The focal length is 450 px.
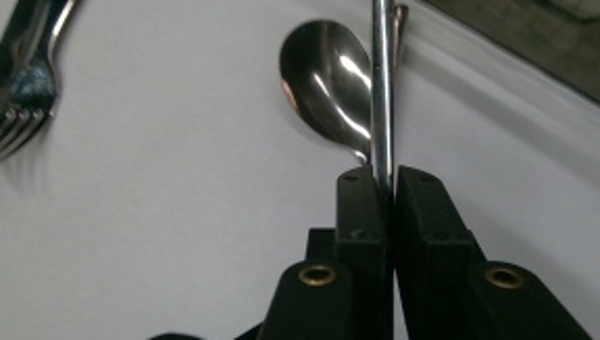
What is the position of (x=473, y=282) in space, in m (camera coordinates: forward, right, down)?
(0.066, 0.026, 0.017)

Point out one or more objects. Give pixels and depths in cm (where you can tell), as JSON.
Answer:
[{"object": "thin metal chopstick", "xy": [380, 34]}, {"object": "metal spoon", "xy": [328, 84], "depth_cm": 16.7}]

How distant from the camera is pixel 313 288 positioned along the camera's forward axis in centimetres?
6.6

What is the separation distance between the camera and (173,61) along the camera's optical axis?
20.3 centimetres

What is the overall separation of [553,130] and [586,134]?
1.1cm

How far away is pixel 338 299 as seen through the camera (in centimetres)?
6.3

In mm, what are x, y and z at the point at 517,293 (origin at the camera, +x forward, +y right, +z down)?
(63, 31, 18)

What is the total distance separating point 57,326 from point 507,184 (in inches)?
6.41

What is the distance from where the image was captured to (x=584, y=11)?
136mm

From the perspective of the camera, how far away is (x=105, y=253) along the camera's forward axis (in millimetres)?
170

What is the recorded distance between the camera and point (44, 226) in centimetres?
18.0

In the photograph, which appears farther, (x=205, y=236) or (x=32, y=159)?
(x=32, y=159)

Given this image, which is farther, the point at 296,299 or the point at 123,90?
the point at 123,90

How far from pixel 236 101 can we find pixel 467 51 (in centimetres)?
9.7

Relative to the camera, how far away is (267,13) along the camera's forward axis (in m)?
0.206

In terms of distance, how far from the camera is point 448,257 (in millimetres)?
70

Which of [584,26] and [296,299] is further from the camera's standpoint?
[584,26]

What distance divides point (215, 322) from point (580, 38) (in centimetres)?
15.5
